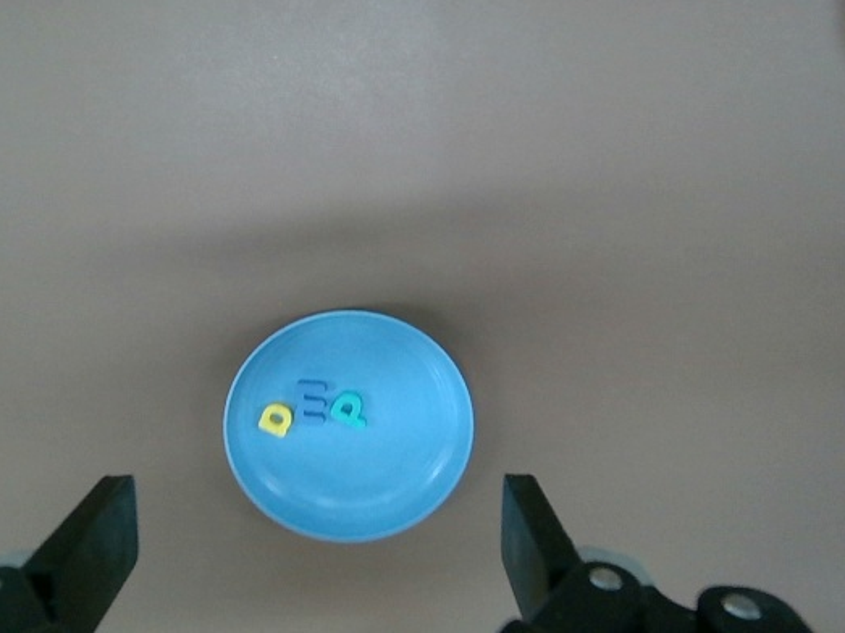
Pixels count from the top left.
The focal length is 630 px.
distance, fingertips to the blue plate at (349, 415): 34.7 centimetres.
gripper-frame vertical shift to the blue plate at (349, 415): Down 9.9 centimetres.
